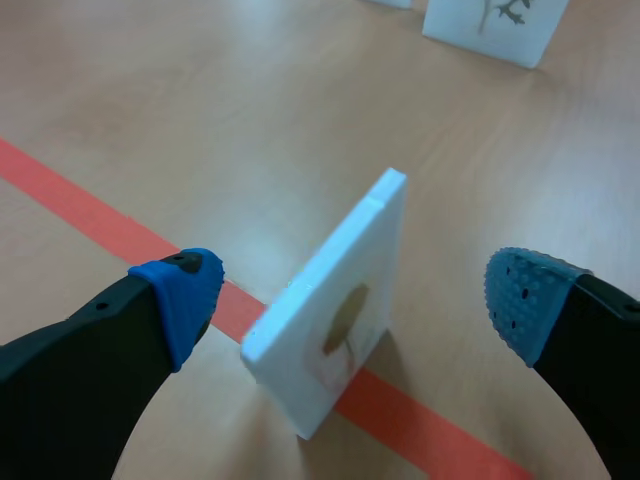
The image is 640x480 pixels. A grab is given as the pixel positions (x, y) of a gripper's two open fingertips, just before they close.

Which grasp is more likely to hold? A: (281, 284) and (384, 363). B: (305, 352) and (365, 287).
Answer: A

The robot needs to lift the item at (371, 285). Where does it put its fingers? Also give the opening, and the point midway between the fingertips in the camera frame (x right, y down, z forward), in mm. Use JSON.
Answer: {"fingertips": [[222, 440], [411, 223]], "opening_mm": 78, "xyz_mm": [2, 18, 103]}

